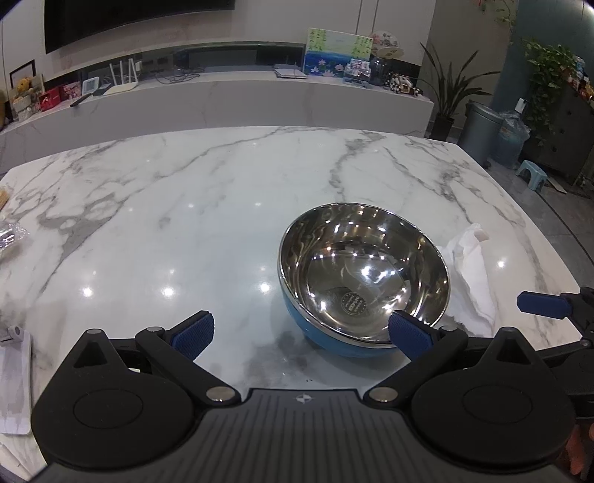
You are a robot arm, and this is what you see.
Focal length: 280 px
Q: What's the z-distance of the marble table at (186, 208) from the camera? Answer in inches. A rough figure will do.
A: Approximately 12 in.
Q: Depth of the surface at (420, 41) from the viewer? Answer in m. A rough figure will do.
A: About 1.29 m from the camera.
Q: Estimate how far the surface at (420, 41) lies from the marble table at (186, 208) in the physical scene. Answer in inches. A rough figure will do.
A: Somewhere around 72 in.
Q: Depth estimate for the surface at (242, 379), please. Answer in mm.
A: It's 191 mm away.
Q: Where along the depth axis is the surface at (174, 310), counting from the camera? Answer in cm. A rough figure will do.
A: Somewhere near 22 cm.
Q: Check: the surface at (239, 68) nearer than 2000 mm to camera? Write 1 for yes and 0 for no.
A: 1
